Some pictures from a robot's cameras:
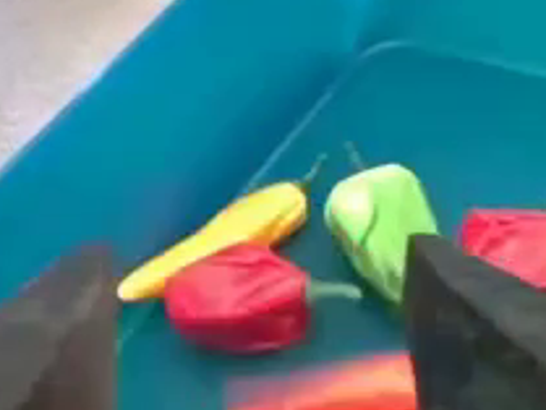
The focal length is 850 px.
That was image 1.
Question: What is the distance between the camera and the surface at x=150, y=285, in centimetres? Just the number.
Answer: 22.7

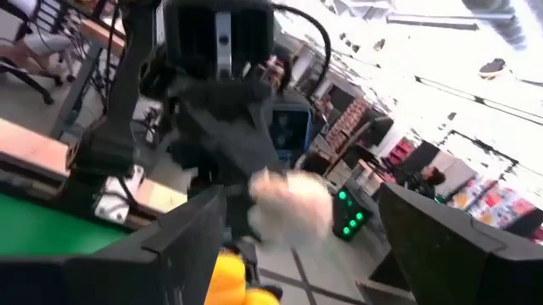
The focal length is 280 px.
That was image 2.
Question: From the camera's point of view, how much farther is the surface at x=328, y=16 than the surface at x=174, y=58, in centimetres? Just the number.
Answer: 424.1

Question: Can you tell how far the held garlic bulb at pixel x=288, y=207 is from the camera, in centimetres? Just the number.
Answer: 12.4

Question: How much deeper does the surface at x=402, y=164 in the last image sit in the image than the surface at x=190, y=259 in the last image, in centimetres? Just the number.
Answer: 348.0

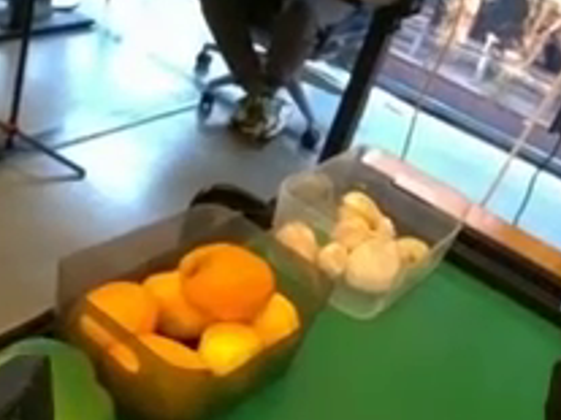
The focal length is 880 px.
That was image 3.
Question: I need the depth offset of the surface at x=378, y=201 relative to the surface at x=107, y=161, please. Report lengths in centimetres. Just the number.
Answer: -165.4

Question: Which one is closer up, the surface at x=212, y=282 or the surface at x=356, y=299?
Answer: surface at x=212, y=282

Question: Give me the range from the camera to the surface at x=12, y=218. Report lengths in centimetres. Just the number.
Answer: 223.5

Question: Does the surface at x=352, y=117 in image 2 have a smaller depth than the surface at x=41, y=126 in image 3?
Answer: nope

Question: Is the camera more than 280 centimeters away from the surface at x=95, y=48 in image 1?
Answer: nope

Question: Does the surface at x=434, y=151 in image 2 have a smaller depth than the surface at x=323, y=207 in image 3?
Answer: nope

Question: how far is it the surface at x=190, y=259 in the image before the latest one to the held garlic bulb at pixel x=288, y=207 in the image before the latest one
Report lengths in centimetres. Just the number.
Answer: 5.8

